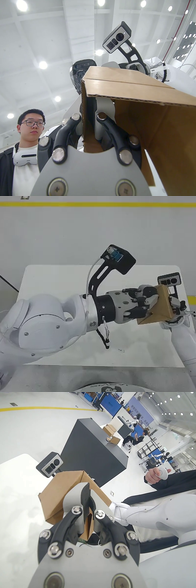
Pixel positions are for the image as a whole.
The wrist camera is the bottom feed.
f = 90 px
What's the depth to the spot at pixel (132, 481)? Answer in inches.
135.2 in.

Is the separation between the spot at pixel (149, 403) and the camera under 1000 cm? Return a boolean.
True

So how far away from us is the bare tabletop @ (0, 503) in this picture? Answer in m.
0.382 m.

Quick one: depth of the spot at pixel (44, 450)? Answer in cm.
155.6 cm.

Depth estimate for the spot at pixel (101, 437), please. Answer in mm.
1035 mm.

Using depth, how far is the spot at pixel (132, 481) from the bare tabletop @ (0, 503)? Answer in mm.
3547 mm.

